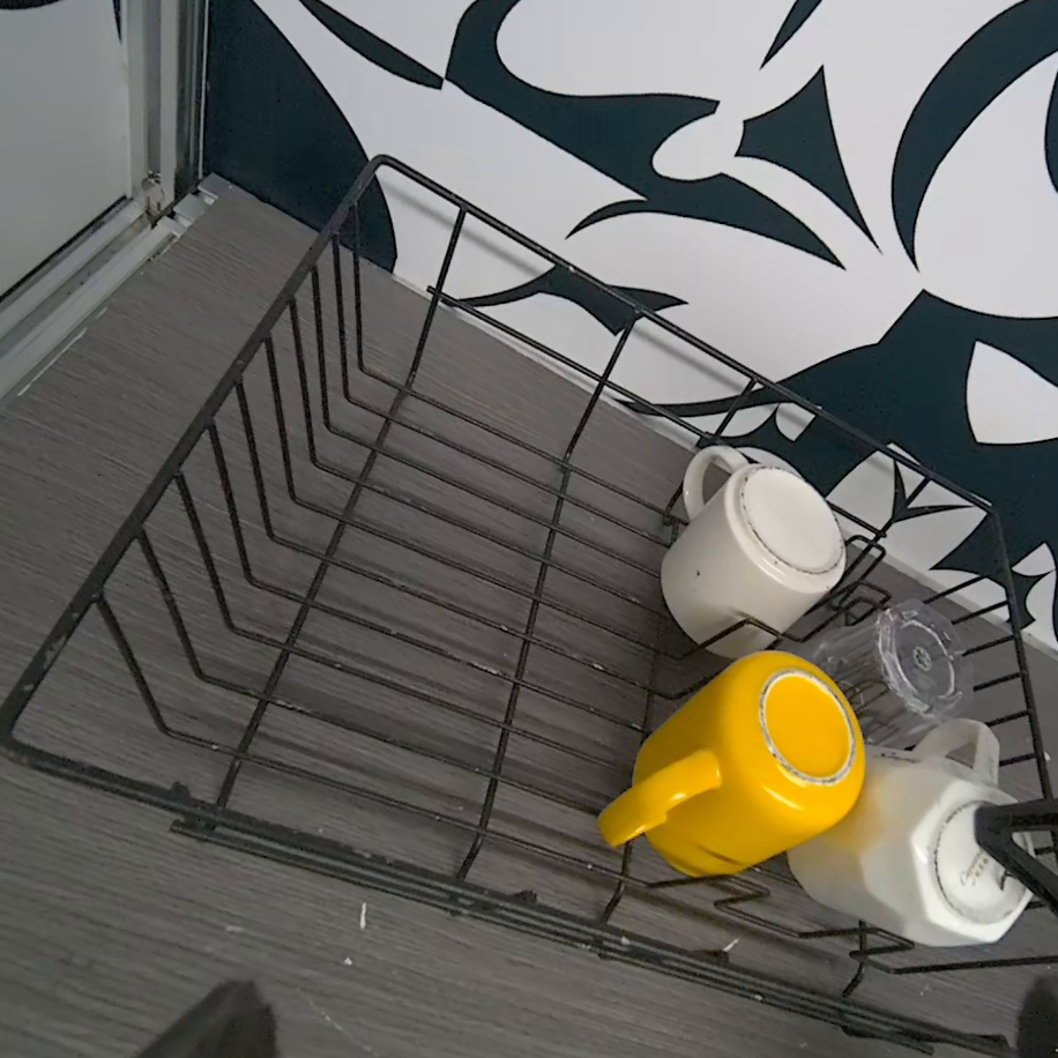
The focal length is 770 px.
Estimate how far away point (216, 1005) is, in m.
0.086
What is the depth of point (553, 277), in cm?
56.3
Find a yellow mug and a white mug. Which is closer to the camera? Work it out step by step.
Yellow mug: at (750, 769), depth ≈ 32.0 cm
White mug: at (758, 557), depth ≈ 41.6 cm
Depths: 32.0 < 41.6
Answer: yellow mug
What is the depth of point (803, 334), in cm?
56.8
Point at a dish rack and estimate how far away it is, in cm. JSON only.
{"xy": [365, 654], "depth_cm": 39.1}
